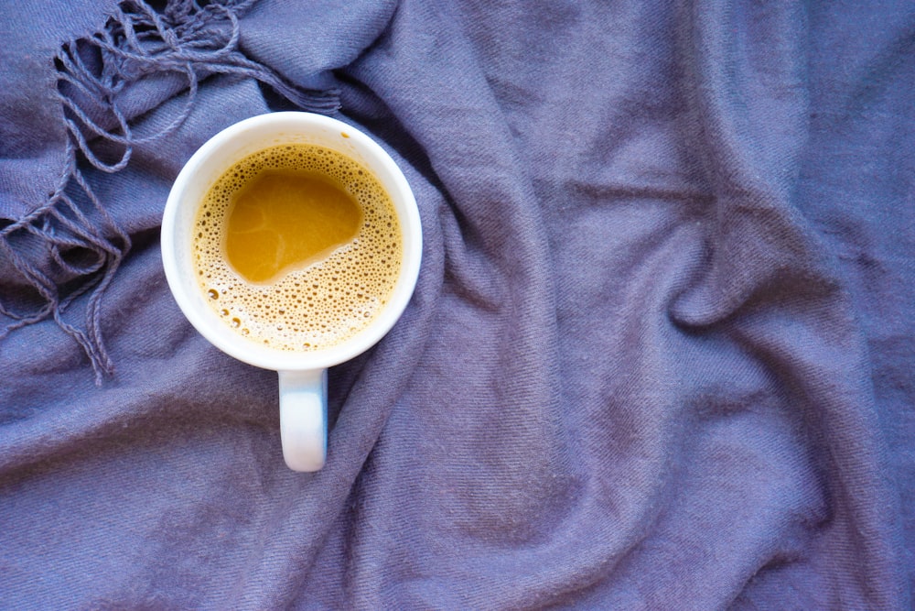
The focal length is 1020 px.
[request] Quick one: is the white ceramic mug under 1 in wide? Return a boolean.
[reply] False
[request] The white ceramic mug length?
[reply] 4.7 in.
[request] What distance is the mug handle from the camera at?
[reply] 12.9 in.
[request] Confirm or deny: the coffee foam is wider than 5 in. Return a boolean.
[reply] False
